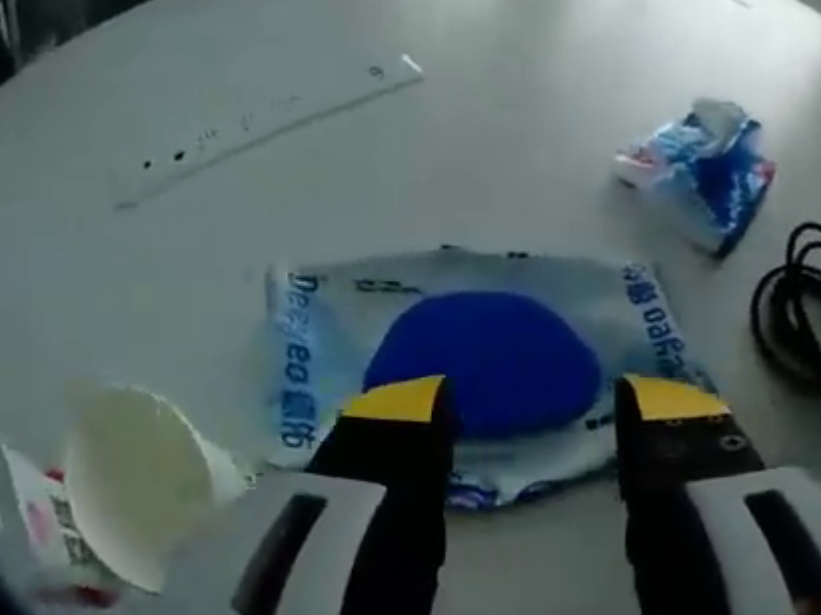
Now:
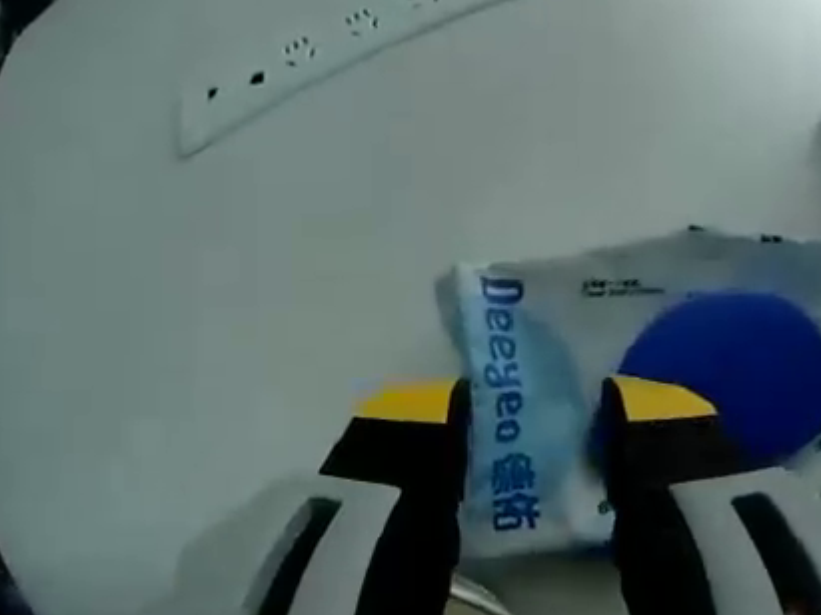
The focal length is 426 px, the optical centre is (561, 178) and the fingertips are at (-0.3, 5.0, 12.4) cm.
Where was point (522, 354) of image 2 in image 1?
[313, 324]
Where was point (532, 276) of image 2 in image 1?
[323, 275]
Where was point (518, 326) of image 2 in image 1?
[311, 306]
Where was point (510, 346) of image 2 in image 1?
[305, 318]
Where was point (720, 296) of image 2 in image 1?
[465, 294]
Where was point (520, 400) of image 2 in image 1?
[307, 353]
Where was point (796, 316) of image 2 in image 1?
[538, 306]
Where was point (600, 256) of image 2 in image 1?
[371, 264]
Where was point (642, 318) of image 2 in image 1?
[400, 308]
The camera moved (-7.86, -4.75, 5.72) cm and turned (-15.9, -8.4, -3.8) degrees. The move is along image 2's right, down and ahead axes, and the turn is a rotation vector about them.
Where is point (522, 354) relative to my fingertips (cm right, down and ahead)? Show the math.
Match in image 1: (313, 324)
Lens distortion: too large to triangulate
Depth ≈ 13.9 cm
Right of the camera ≈ -1.4 cm
Down from the camera ≈ 6.1 cm
From the fingertips = (right, down, depth) - fingertips = (-1.4, 6.1, 13.9) - (-0.3, 5.0, 12.4) = (-1.1, 1.1, 1.5) cm
Between the fingers? maybe
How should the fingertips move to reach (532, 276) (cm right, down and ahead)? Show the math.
Match in image 1: (323, 275)
Lens distortion: too large to triangulate
Depth ≈ 15.3 cm
Right of the camera = (x - centre x) × depth / focal length = (532 - 561) × 15.3 / 426 = -1.0 cm
Down from the camera = (y - centre y) × depth / focal length = (276 - 178) × 15.3 / 426 = 3.5 cm
From the fingertips = (right, down, depth) - fingertips = (-1.0, 3.5, 15.3) - (-0.3, 5.0, 12.4) = (-0.7, -1.5, 2.9) cm
Between the fingers? no
